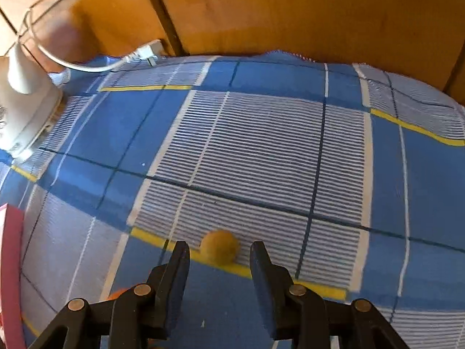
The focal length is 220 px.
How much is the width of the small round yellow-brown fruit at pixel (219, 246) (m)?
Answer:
0.024 m
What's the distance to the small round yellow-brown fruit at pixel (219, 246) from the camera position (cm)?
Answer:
13.3 cm
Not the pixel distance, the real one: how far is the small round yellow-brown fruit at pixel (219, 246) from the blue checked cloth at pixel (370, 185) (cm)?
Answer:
11.9 cm
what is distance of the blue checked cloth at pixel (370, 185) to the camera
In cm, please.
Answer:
13.9 cm
